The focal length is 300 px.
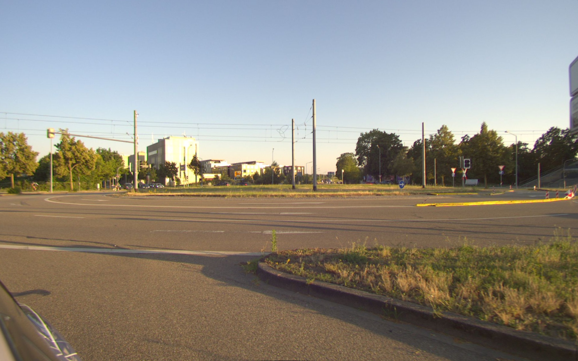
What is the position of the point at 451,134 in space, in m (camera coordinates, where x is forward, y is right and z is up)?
(66.52, 36.87, 9.80)

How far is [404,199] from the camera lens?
723 inches

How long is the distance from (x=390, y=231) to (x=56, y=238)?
8.80 metres

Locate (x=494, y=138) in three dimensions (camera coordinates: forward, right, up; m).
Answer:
(57.00, 39.78, 7.54)

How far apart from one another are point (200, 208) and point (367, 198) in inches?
411

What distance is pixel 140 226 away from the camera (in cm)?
943

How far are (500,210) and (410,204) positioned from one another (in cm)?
382

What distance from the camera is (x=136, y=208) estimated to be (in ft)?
48.8

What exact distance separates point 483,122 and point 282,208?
6214cm

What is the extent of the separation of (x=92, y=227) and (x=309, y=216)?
718 centimetres

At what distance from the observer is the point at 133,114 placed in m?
32.2

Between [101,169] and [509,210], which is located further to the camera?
[101,169]

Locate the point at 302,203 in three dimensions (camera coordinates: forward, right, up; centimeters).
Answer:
(1674, 98, -128)

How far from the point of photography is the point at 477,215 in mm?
11044

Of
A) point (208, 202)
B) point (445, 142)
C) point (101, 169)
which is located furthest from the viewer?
point (101, 169)

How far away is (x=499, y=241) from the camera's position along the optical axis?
22.9 feet

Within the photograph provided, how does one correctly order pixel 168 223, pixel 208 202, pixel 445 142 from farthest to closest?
pixel 445 142
pixel 208 202
pixel 168 223

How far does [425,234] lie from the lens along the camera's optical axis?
307 inches

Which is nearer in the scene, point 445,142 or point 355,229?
point 355,229

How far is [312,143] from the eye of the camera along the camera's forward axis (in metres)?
29.0

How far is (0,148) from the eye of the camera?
4455cm

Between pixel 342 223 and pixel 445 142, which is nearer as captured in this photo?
pixel 342 223

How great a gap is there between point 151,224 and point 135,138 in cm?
2596
